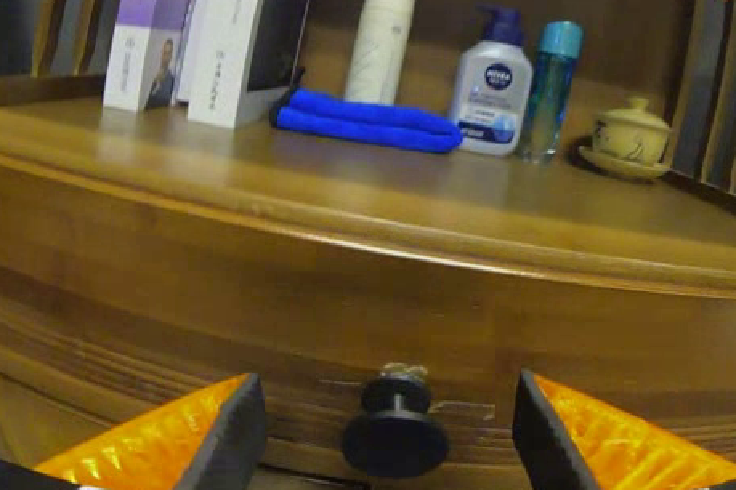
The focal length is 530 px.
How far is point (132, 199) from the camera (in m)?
0.181
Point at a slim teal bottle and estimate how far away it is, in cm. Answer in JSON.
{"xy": [560, 45], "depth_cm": 42.7}
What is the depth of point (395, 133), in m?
0.371
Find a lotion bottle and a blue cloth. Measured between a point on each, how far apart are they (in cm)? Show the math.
Lotion bottle: at (388, 0), depth: about 41.2 cm
Blue cloth: at (318, 112), depth: about 36.3 cm
Gap in the image plane: about 12.5 cm
Depth gap = 41.2 - 36.3 = 4.9 cm
Total distance = sqrt(gap in the image plane^2 + depth gap^2) = sqrt(12.5^2 + 4.9^2) = 13.4 cm
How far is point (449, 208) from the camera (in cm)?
23.1
